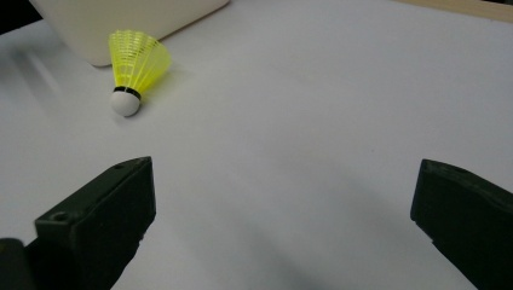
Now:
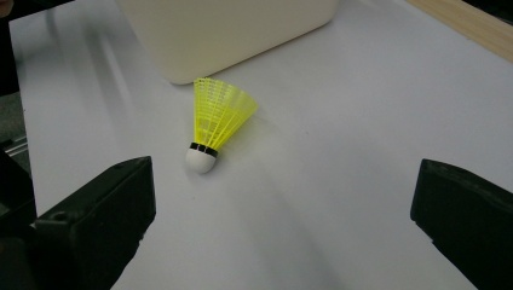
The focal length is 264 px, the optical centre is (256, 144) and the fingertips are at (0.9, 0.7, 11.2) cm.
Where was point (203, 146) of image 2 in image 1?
[124, 87]
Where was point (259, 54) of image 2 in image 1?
[174, 33]
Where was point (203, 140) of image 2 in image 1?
[123, 83]
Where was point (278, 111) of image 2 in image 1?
[194, 63]
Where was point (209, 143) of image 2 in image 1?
[130, 84]
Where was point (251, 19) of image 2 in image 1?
out of view
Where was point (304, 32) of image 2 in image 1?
[208, 10]
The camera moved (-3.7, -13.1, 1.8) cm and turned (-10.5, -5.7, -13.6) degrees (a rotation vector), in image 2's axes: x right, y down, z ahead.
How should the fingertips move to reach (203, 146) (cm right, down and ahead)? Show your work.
In image 1: (124, 87)
Lens distortion: small
Without the rotation = (124, 87) rotated by (10.5, 5.7, 13.6) degrees = (171, 10)
Parallax in y = 10 − 146 = -136 px
Pixels from centre = 10 − 144 = -134 px
Depth = (focal length × move down − pixels from centre × move ahead) ÷ parallax = (264 × (-13.1) − (-134) × 1.8) ÷ (-136) = (-3458.4 − (-241.2)) ÷ (-136) = -3217.2 ÷ (-136) = 23.7 cm
Right of the camera = (x − centre x) × depth ÷ focal length = (203 − 256) × 23.7 ÷ 264 = -4.8 cm
Down from the camera = (y − centre y) × depth ÷ focal length = (146 − 144) × 23.7 ÷ 264 = 0.2 cm
From the fingertips = (right, down, depth) − fingertips = (-4.8, 0.2, 23.7) − (0.9, 0.7, 11.2) = (-5.7, -0.5, 12.5) cm
Between the fingers? no
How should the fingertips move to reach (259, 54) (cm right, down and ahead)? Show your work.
In image 1: (174, 33)
Lens distortion: small
Without the rotation = (174, 33) rotated by (10.5, 5.7, 13.6) degrees = (231, -41)
Parallax in y = -41 − 54 = -95 px
Pixels from centre = -41 − 144 = -185 px
Depth = (focal length × move down − pixels from centre × move ahead) ÷ parallax = (264 × (-13.1) − (-185) × 1.8) ÷ (-95) = (-3458.4 − (-333)) ÷ (-95) = -3125.4 ÷ (-95) = 32.9 cm
Right of the camera = (x − centre x) × depth ÷ focal length = (259 − 256) × 32.9 ÷ 264 = 0.4 cm
Down from the camera = (y − centre y) × depth ÷ focal length = (54 − 144) × 32.9 ÷ 264 = -11.2 cm
From the fingertips = (right, down, depth) − fingertips = (0.4, -11.2, 32.9) − (0.9, 0.7, 11.2) = (-0.5, -11.9, 21.7) cm
Between the fingers? no
